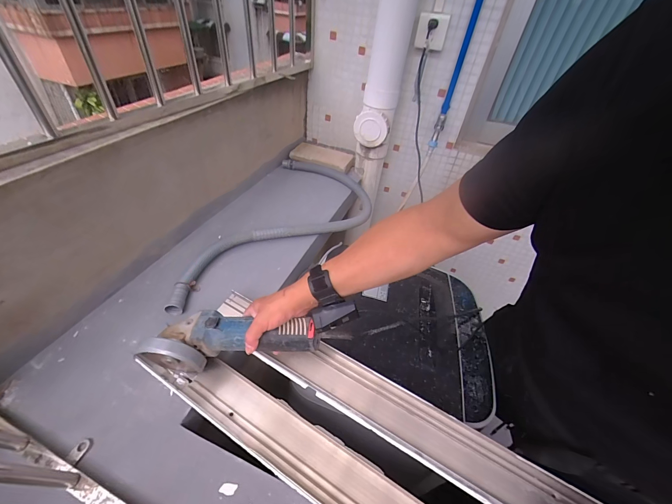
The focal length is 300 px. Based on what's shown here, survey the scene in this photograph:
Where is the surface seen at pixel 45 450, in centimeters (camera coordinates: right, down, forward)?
(-42.3, 28.9, 43.1)

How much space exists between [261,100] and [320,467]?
3.046 feet

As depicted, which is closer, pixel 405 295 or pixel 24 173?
pixel 24 173

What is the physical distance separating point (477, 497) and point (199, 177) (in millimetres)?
897

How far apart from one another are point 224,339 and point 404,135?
3.206 ft

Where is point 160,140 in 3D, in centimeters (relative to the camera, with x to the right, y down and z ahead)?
(-37.9, -24.1, 63.9)

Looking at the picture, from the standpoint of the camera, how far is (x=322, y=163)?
114.3cm

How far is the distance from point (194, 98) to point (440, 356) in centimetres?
81.0

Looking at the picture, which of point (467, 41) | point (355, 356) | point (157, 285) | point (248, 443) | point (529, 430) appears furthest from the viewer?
point (467, 41)

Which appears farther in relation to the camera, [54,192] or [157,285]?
[157,285]

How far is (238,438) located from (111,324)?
1.193 ft

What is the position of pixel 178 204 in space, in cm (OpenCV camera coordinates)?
(-39.8, -12.1, 75.1)

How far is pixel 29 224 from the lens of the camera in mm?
466

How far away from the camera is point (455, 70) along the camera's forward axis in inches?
39.01

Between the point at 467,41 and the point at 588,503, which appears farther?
the point at 467,41

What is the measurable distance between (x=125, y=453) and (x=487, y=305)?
1.40 meters

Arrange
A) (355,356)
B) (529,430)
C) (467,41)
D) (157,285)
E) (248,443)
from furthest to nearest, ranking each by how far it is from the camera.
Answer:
(467,41) → (157,285) → (355,356) → (248,443) → (529,430)

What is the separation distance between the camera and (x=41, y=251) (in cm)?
49.7

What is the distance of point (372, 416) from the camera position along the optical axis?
1.674 feet

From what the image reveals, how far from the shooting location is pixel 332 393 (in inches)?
20.82

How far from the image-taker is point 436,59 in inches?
36.61

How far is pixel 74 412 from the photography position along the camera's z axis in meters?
0.49

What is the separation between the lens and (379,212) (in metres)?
1.35
